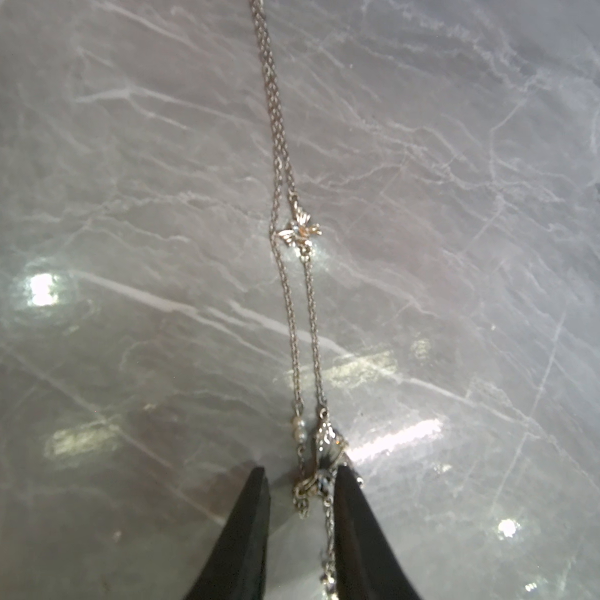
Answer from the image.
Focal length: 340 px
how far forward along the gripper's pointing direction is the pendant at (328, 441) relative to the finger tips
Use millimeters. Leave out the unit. 9
